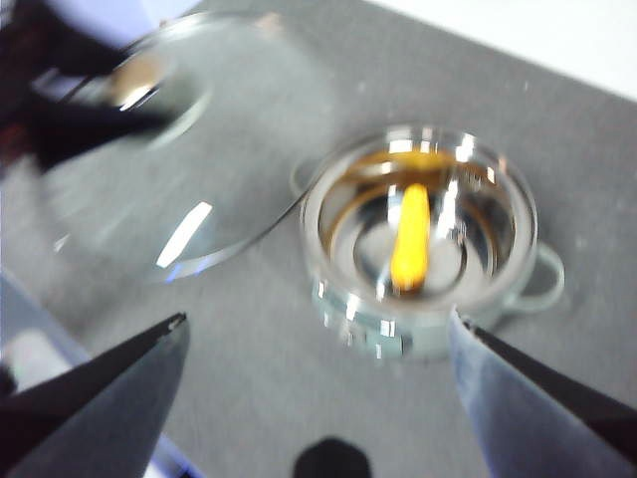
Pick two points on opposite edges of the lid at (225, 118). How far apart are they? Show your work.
Actual size ≈ 50.9 cm
Opposite edges: (66, 236), (317, 51)
Size in pixels = √((317 − 66)² + (236 − 51)²) = 312 px
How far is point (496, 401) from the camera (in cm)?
10.5
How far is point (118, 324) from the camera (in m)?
0.58
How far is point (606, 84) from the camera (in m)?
0.68
